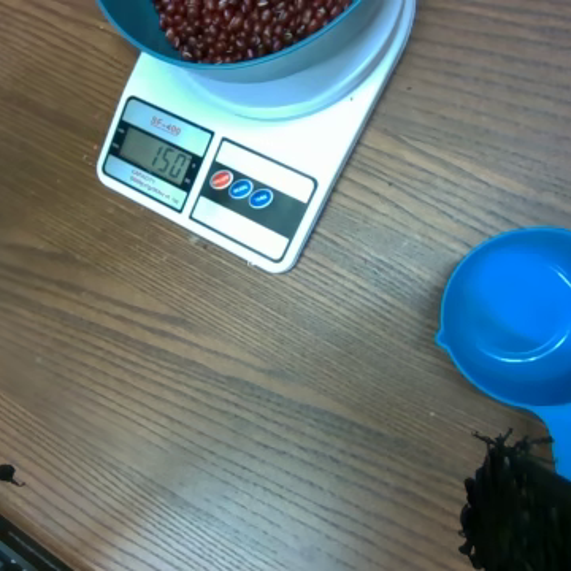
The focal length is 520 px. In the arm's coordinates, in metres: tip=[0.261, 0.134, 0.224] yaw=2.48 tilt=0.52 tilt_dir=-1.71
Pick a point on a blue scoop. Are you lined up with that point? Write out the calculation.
Blue scoop: pixel (544, 325)
Spot straight below the gripper: (335, 344)
Error right in the image ≈ 0.115 m
Error up in the image ≈ 0.015 m
Image right, in the arm's axes = (cos(yaw), sin(yaw)) = (cos(2.48), sin(2.48)) = (-0.789, 0.614)
Image up, in the arm's axes = (-sin(yaw), cos(yaw)) = (-0.614, -0.789)
Move = error right × image right + error up × image up = 0.115 × (-0.789, 0.614) + 0.015 × (-0.614, -0.789) = (-0.100, 0.059) m
Goal = tip + move = (0.261, 0.134) + (-0.100, 0.059) = (0.161, 0.193) m
Length of the move = √((-0.100)² + 0.059²) = 0.116 m
Lined up (within 0.02 m)? 0.116 ≥ 0.02, so no
